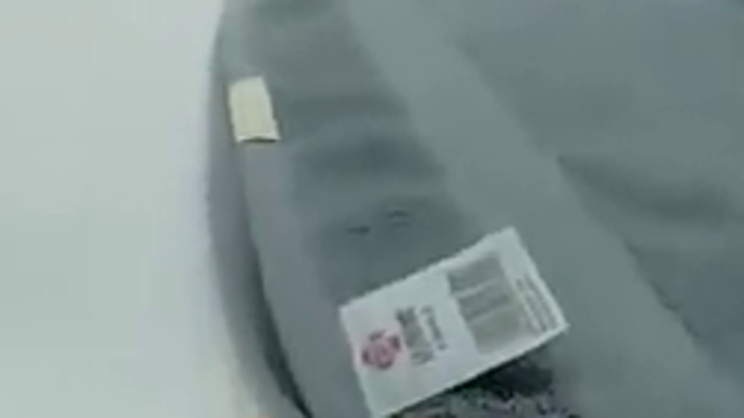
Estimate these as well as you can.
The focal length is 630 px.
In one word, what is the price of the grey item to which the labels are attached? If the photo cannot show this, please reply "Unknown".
Unknown
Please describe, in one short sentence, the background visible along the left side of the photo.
The background on the left is a plain, pale surface.
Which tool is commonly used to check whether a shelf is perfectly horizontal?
A spirit level
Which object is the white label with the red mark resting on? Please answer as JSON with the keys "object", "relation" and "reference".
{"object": "white label with a red mark", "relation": "on", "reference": "grey material"}
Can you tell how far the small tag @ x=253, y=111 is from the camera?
24.0 centimeters or so.
